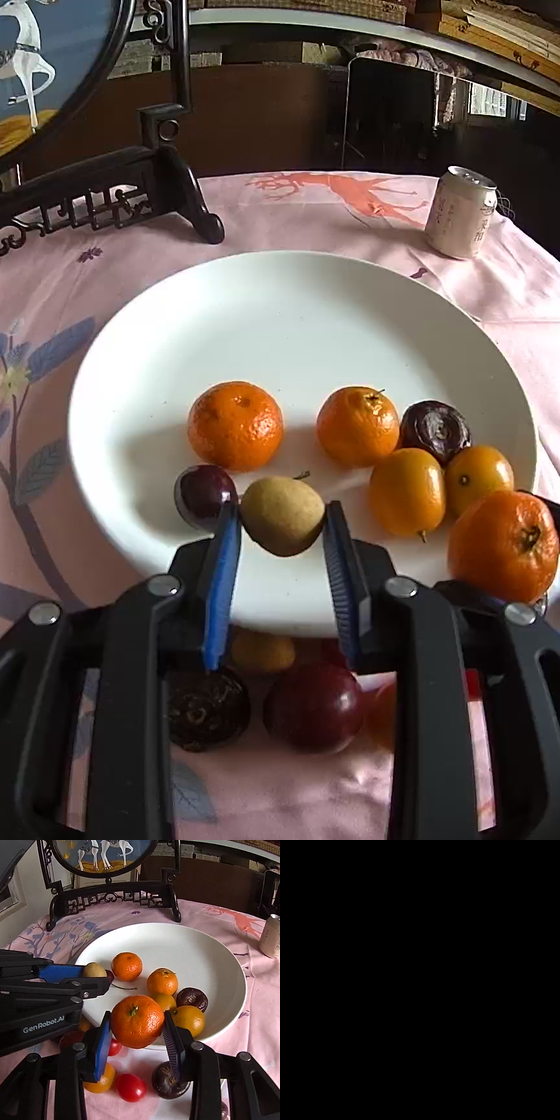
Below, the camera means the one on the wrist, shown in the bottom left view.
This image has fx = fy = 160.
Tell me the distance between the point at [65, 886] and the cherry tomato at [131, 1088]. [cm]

161.9

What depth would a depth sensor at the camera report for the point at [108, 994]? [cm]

22.9

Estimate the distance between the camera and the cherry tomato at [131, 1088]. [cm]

12.9

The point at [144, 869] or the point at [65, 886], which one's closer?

point at [144, 869]

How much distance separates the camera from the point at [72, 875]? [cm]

119.0

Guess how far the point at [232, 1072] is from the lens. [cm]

6.2

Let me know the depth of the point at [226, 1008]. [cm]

18.9

